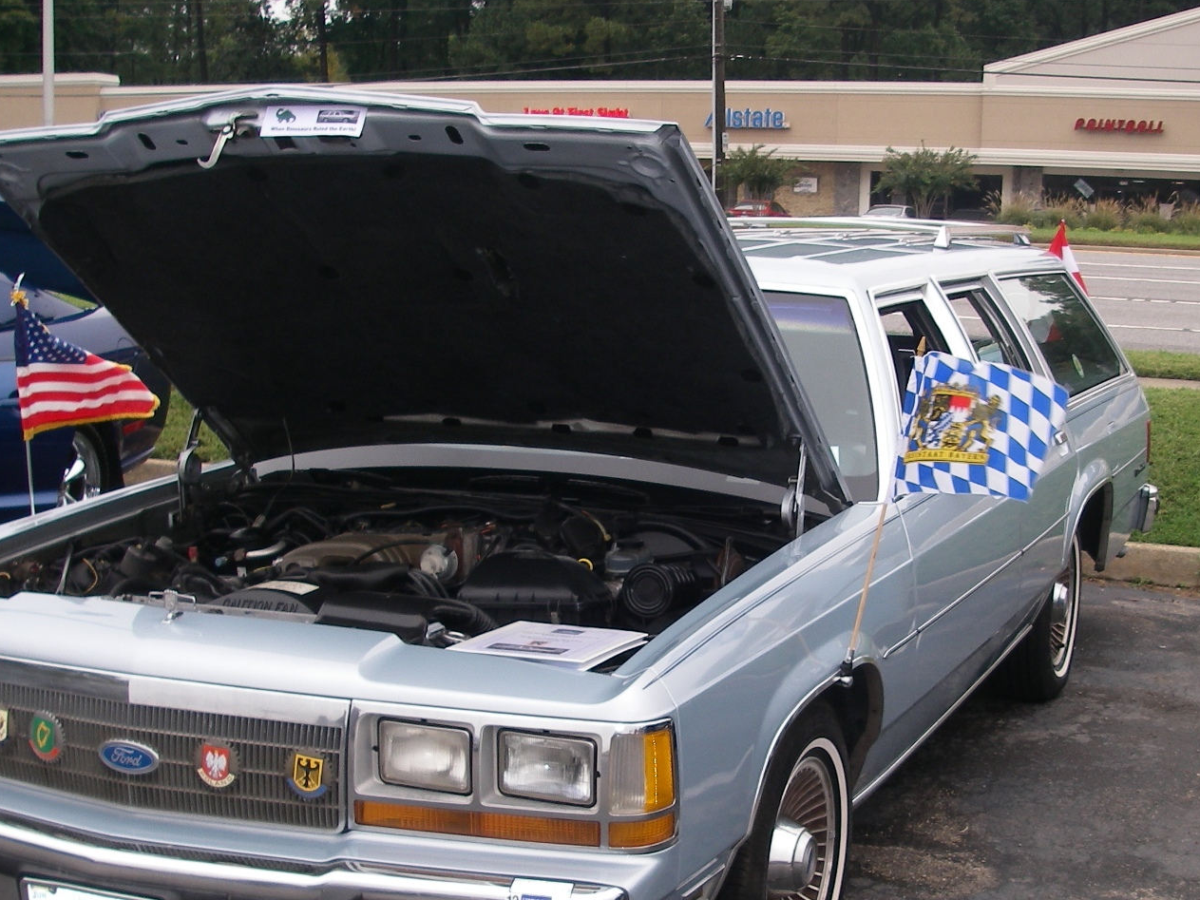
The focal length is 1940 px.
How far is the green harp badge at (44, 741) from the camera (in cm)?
329.9
